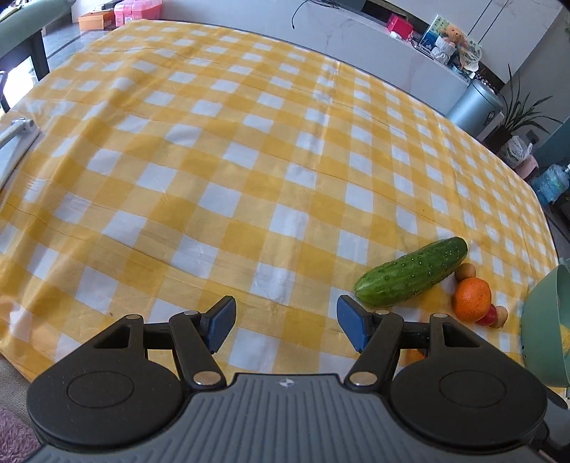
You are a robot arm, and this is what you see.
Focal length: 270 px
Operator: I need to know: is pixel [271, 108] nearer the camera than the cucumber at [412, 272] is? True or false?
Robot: false
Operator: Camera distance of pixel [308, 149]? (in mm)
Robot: 278
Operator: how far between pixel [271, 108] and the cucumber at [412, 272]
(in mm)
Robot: 242
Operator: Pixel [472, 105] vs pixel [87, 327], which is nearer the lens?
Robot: pixel [87, 327]
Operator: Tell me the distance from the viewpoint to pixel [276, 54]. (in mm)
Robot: 376
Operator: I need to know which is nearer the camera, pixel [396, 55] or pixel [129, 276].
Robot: pixel [129, 276]
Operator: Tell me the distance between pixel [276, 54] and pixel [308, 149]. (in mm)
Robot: 242
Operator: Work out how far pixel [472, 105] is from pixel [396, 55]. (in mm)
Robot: 546
